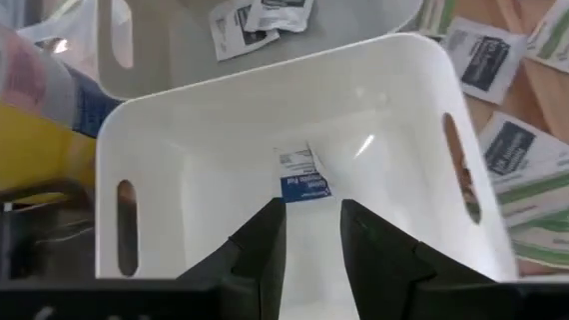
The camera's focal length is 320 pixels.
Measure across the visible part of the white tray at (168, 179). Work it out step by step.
Real size: about 19.7 cm
Opposite edges: (96, 249), (481, 152)
Size in pixels = sqrt((481 - 96)^2 + (249 - 152)^2) = 397 px
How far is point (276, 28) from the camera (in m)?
0.26
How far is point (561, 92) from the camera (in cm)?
21.4
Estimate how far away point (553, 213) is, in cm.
19.5
